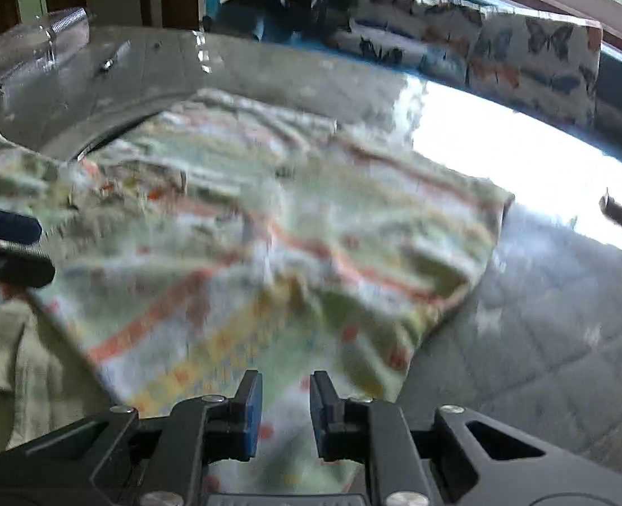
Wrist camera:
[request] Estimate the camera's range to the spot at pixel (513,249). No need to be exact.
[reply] 29 centimetres
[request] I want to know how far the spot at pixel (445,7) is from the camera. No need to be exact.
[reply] 151 centimetres
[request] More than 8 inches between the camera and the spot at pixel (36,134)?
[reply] yes
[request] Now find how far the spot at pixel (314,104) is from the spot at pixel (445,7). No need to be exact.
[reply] 152 centimetres
